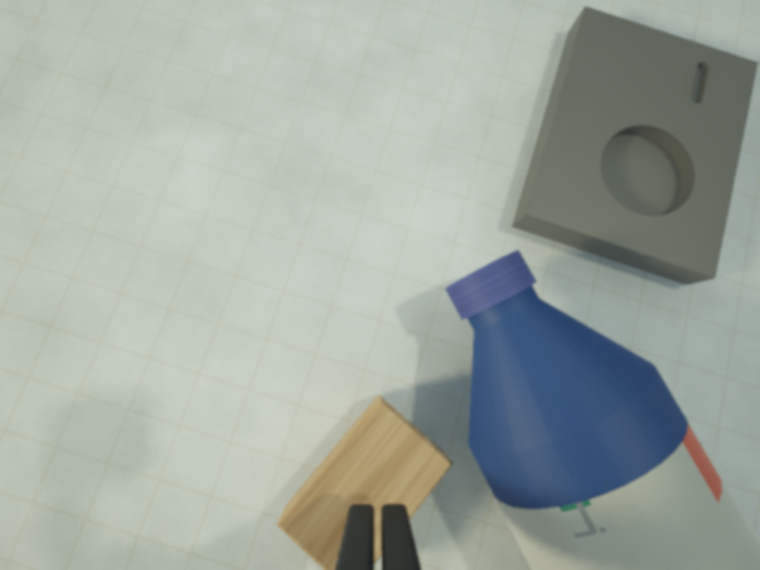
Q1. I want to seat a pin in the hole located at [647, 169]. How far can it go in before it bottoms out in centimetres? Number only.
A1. 0.8

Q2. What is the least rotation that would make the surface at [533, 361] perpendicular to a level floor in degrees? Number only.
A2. 55

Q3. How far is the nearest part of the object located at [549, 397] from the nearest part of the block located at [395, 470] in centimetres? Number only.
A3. 0.8

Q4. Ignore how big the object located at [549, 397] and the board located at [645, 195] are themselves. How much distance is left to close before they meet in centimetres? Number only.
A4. 2.7

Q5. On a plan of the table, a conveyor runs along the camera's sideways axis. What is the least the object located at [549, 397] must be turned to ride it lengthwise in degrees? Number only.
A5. 63

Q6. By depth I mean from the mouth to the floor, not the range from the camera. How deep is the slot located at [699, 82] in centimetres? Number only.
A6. 0.3

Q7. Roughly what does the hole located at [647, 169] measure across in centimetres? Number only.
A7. 4.2

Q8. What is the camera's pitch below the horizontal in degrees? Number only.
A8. 80

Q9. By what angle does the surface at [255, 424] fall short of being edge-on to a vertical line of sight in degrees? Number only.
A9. 90

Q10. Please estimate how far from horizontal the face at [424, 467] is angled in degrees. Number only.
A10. 0

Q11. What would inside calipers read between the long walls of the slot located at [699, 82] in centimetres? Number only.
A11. 0.5

